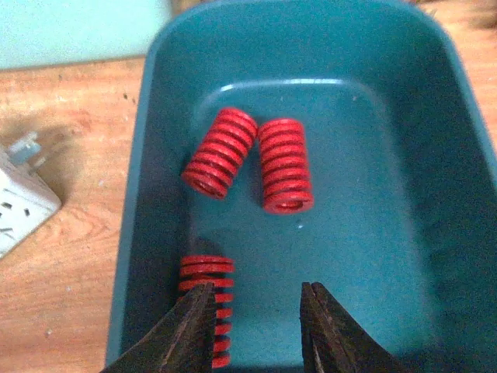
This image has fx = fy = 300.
grip width for the red coil spring located at (211, 170) = 27 mm
approx. length of the red coil spring located at (211, 170) = 56 mm
the teal plastic bin located at (397, 236) distance to camera = 182 mm
camera range to the red coil spring located at (211, 170) = 174 mm
